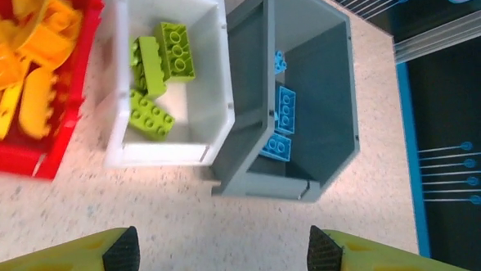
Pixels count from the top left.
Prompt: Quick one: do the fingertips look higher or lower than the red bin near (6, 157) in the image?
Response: In the image, the fingertips appear lower than the red bin near (6, 157).

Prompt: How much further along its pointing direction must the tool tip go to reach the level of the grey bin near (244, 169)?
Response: Around 20.6 cm forward.

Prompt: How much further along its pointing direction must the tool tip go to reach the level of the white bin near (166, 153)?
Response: Around 20.4 cm forward.

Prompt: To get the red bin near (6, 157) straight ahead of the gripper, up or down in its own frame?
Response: The gripper should go down.

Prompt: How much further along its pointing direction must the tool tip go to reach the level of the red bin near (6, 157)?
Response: Around 13.3 cm forward.

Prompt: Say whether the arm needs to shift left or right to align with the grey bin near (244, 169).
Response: Going by the photo, right.

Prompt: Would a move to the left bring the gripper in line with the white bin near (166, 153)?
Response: Yep.

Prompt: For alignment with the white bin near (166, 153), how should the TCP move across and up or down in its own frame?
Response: Go 5.8 cm left and 9.4 cm down.

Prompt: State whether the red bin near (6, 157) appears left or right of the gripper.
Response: Left, I think.

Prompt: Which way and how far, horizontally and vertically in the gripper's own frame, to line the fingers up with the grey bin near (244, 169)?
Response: Shift 2.1 cm right and 11.4 cm down.

